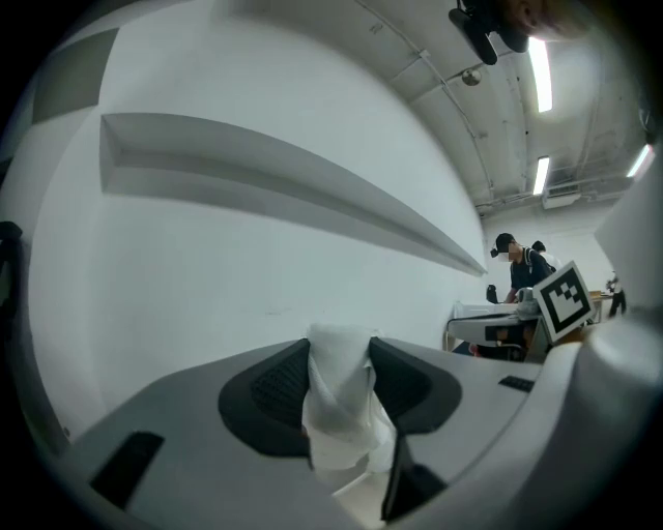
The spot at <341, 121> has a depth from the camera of 44.8 cm.
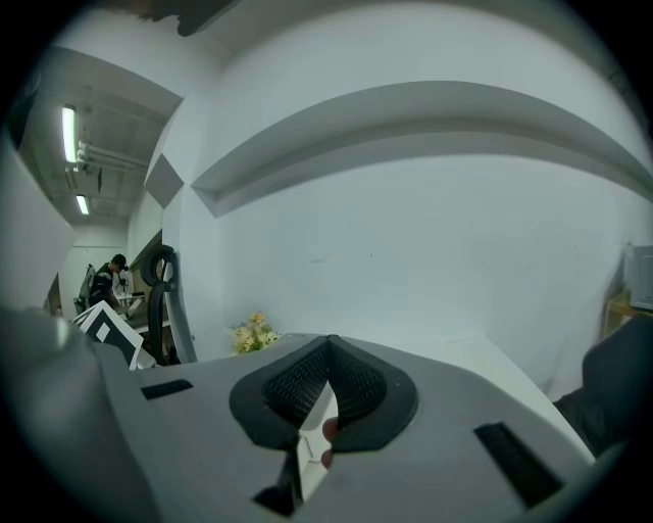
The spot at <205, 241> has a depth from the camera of 65.0 cm.
